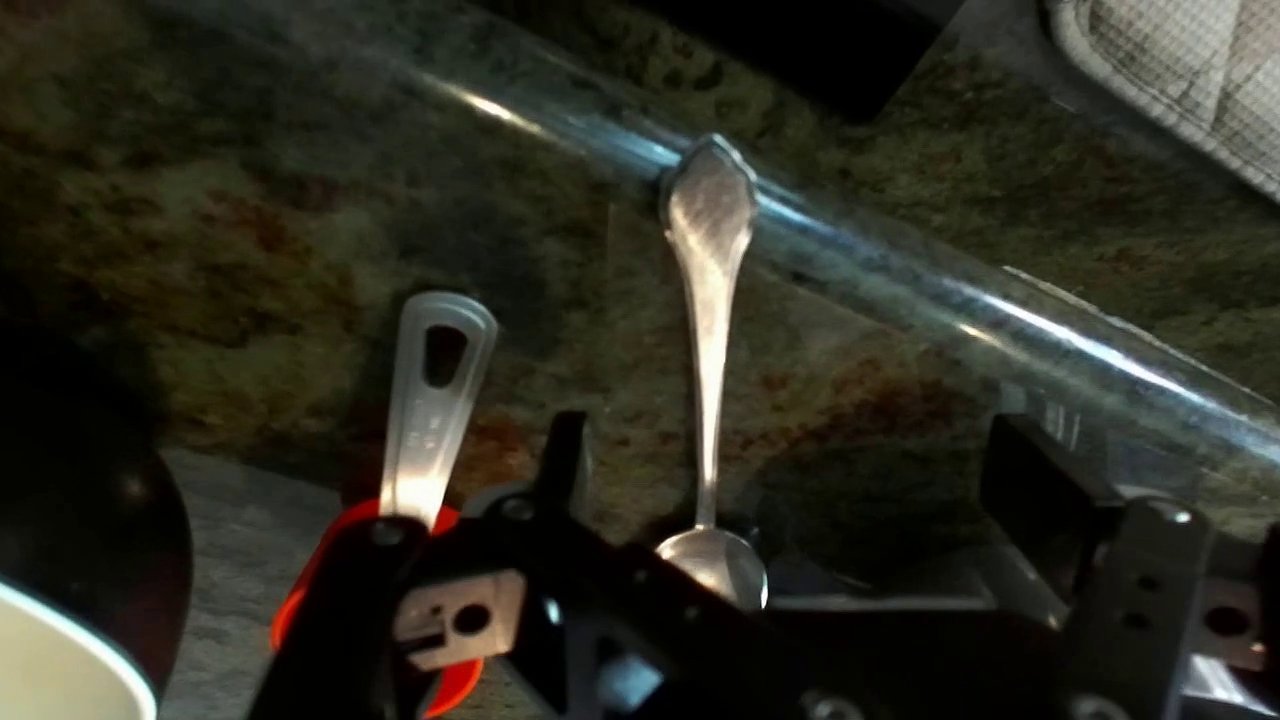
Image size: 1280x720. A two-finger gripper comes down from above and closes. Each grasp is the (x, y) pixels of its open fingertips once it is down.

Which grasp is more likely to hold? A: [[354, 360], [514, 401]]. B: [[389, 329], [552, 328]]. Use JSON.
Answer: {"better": "A", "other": "slips"}

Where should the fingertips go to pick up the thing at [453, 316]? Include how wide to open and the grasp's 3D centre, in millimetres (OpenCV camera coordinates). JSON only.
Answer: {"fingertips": [[361, 416], [527, 391]], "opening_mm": 42, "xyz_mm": [-48, 10, 174]}

